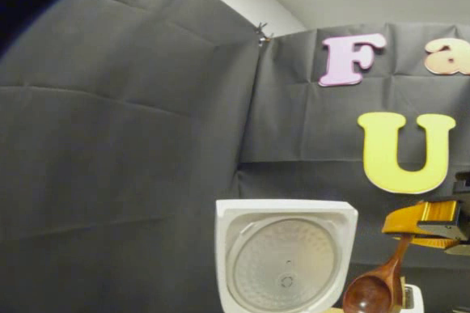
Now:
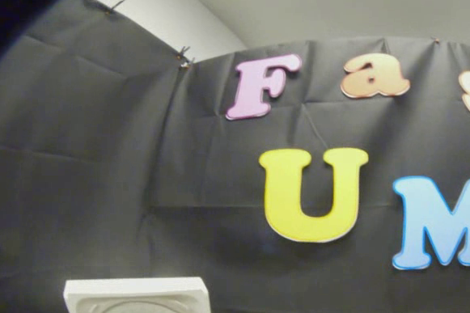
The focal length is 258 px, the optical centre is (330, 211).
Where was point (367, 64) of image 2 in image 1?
[445, 46]
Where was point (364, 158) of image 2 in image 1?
[452, 123]
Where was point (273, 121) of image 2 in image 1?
[366, 89]
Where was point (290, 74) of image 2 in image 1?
[376, 50]
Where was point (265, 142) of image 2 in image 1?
[360, 106]
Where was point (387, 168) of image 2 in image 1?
[469, 134]
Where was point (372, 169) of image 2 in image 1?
[457, 134]
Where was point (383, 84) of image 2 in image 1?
[461, 64]
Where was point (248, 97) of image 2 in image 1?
[340, 67]
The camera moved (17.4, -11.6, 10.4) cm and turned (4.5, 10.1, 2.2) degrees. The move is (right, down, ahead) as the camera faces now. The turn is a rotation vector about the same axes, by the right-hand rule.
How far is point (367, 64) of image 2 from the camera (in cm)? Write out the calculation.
In image 1: (445, 46)
Lens distortion: too large to triangulate
Depth by eye ≈ 88.2 cm
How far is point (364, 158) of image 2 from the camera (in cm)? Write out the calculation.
In image 1: (452, 123)
Lens distortion: too large to triangulate
Depth by eye ≈ 83.9 cm
